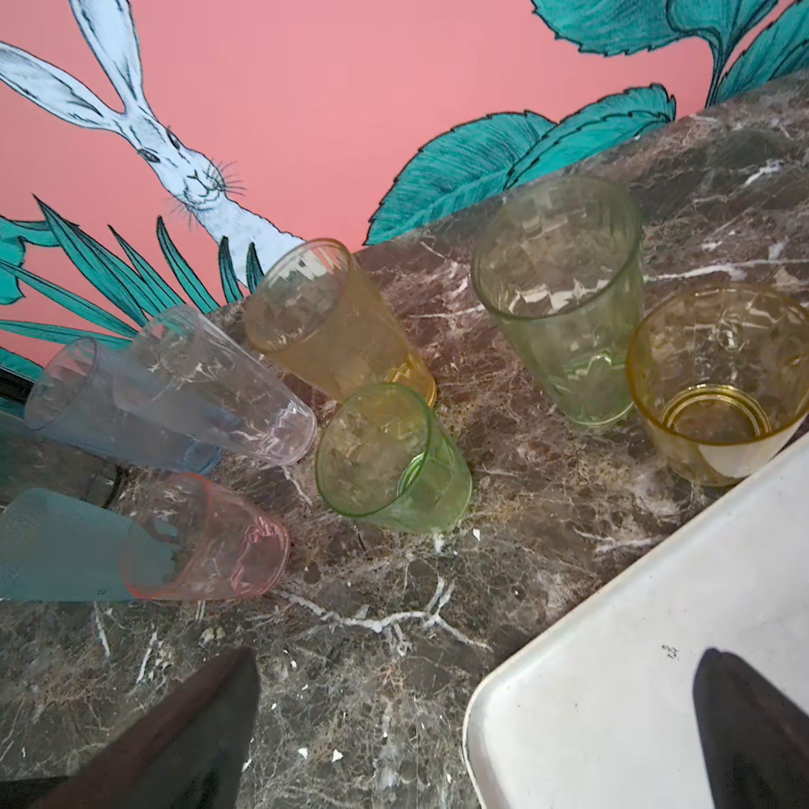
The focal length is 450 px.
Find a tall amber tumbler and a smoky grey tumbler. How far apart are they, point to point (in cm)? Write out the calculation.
Tall amber tumbler: at (334, 330), depth ≈ 27.3 cm
Smoky grey tumbler: at (12, 460), depth ≈ 43.3 cm
Gap across the image ≈ 36.6 cm
Depth gap = 43.3 − 27.3 = 16.0 cm
Straight-line distance = √(gap across the image² + depth gap²) = √(36.6² + 16.0²) = 39.9 cm
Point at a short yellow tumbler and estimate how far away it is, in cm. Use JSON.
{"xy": [719, 386], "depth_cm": 29.1}
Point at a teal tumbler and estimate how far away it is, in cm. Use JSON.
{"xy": [54, 545], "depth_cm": 35.1}
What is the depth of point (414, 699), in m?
0.29
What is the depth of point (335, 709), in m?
0.31
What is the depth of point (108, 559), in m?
0.39
